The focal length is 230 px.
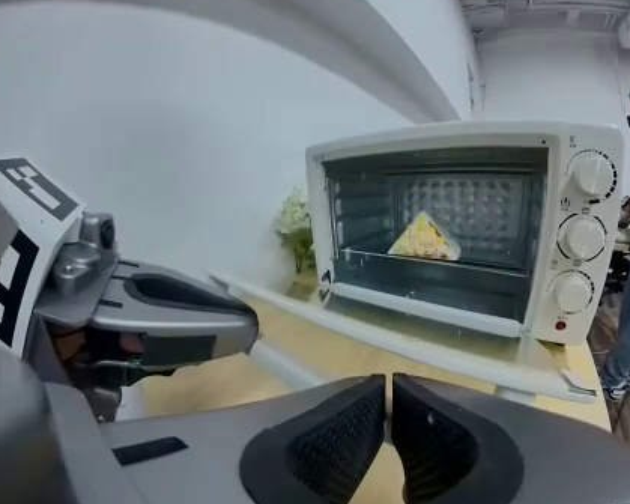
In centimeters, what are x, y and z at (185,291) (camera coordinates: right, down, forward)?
(-9.9, 2.8, 17.1)

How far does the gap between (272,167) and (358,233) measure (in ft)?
0.880

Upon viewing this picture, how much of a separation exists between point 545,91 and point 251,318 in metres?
3.392

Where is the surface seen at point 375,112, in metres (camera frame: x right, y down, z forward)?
(0.201, -0.541, 0.780)

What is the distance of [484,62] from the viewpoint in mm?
1832

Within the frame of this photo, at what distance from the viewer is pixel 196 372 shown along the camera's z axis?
28.7 cm

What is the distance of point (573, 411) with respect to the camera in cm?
9.1

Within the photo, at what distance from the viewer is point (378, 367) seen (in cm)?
23.2

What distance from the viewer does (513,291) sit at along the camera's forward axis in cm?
20.6

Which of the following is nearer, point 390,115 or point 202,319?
point 202,319

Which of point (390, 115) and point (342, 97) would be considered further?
point (390, 115)

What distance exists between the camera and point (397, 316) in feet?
1.060

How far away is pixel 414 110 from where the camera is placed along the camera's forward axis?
1.018 metres

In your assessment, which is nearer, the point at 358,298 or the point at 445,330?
the point at 445,330

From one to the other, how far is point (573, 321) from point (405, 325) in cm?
22.1

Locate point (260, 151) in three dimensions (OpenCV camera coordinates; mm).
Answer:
(-128, -223, 507)

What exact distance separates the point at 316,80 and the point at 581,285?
740 millimetres

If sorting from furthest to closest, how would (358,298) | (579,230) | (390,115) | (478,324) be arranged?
(390,115) > (358,298) > (478,324) > (579,230)

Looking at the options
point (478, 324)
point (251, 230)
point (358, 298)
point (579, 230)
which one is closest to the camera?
point (579, 230)

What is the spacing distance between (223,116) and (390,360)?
52.5 cm

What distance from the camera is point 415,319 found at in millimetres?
303

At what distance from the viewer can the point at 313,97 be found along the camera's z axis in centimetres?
58.1

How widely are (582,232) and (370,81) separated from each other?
886mm
